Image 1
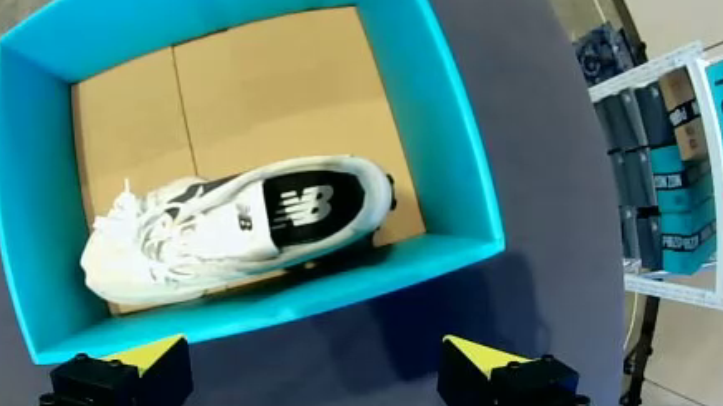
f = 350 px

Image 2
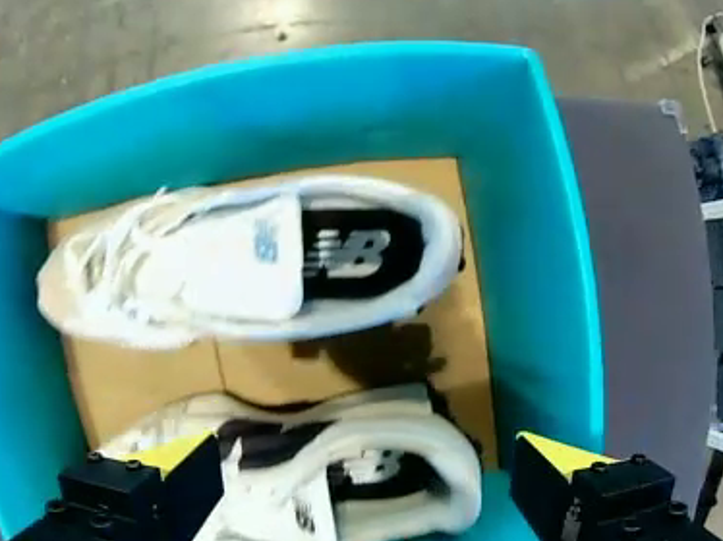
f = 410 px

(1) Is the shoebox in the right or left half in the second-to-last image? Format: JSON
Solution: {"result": "left"}
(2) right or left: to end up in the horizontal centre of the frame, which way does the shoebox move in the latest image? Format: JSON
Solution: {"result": "left"}
